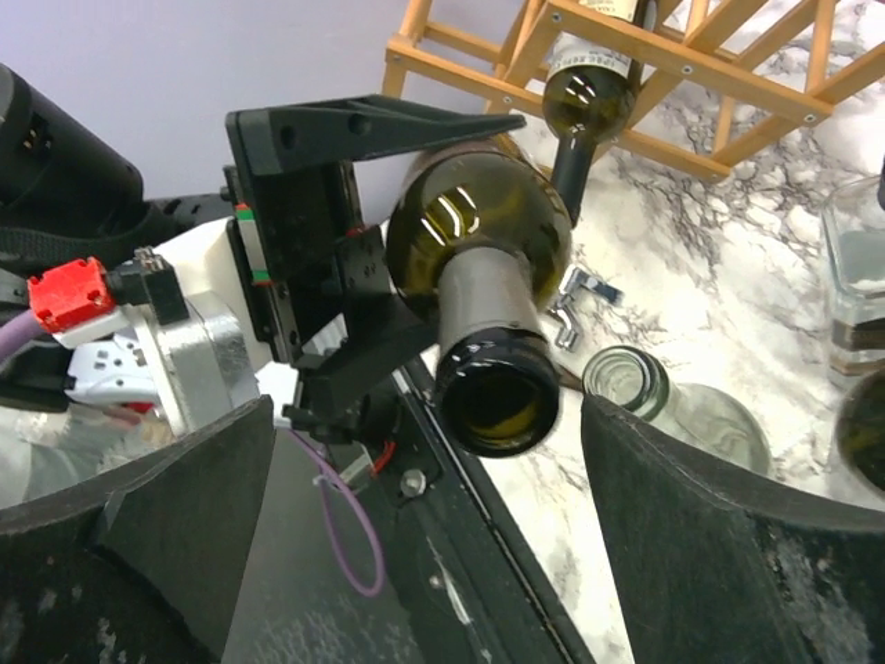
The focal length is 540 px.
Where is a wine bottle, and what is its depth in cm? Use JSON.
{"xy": [480, 228], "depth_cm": 18.6}
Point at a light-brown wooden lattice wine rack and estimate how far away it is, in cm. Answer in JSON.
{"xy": [693, 54], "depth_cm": 38.5}
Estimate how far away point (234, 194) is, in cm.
19.6
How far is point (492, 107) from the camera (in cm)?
51.0
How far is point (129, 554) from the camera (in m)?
0.08
